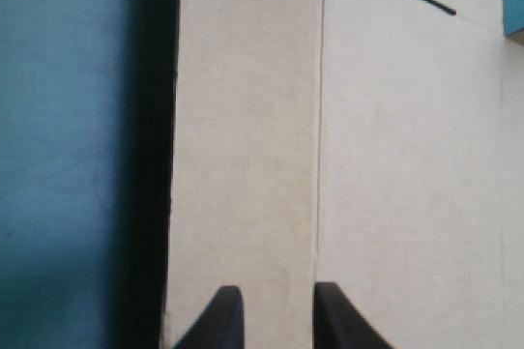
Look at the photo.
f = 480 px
Query: Which ways, and how much each, should the gripper shift so its fingertips land on the teal-green cover at pixel [56, 179]?
[a] 0.084 metres right, 0.012 metres up, 0.074 metres forward
[b] 0.084 metres left, 0.012 metres up, 0.074 metres forward
Result: b
